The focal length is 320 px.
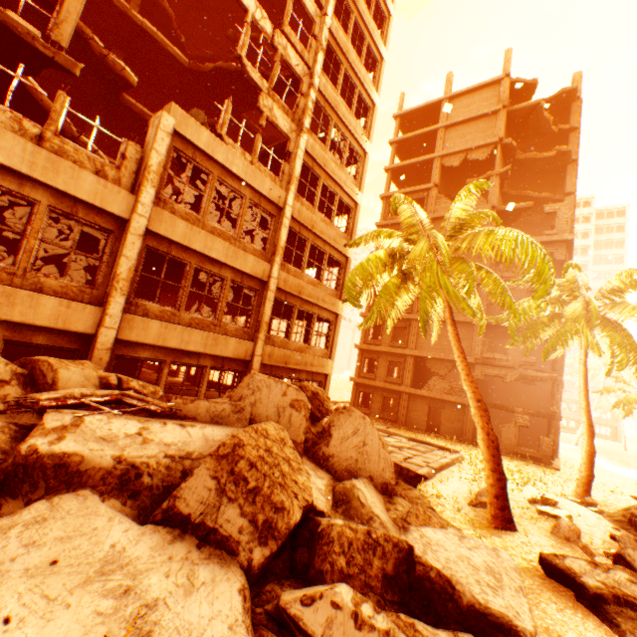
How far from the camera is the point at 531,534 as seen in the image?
24.6ft

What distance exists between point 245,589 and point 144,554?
1.08 metres

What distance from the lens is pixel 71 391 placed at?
5.20 meters

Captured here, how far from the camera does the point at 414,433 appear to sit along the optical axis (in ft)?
80.8

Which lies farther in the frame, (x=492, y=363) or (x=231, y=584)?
(x=492, y=363)

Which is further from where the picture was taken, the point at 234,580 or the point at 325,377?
the point at 325,377

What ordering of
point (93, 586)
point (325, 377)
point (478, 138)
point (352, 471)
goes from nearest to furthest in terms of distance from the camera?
point (93, 586) < point (352, 471) < point (325, 377) < point (478, 138)

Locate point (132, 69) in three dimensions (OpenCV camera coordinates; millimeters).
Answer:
(-8774, -11785, 15055)

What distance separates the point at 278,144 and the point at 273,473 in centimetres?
1400

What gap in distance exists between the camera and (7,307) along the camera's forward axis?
6.46m

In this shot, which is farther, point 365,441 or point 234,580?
point 365,441

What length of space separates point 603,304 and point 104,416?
1988cm

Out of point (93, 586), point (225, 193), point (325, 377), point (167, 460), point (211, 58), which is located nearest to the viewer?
point (93, 586)

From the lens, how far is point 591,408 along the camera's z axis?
42.6 metres

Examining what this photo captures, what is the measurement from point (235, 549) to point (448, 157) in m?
33.6

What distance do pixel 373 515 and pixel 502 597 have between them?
2259 millimetres

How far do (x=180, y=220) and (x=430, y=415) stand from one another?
3285 centimetres

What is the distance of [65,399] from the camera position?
4941mm

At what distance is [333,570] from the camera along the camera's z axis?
3709 mm

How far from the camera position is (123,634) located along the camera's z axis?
8.32ft

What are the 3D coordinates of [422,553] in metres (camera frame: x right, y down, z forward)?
(1.43, 3.24, 4.39)

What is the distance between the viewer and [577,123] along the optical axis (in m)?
28.1

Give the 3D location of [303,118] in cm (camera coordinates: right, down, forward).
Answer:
(-64, -823, 1314)
